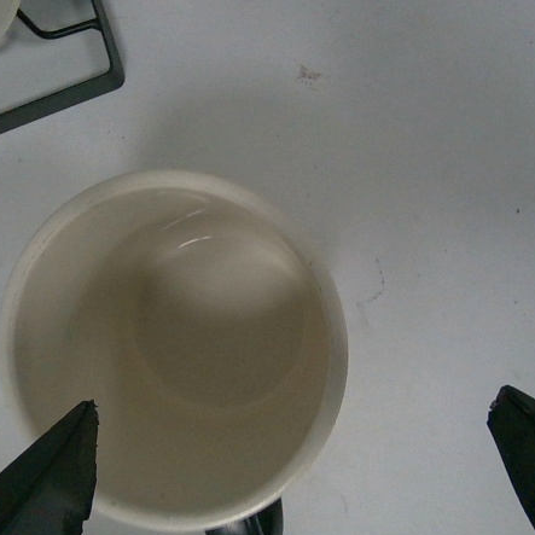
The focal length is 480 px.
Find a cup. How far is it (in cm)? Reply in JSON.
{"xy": [168, 298], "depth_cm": 21.3}
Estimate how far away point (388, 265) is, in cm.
20.3
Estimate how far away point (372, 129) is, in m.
0.203
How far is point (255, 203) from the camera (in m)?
0.125
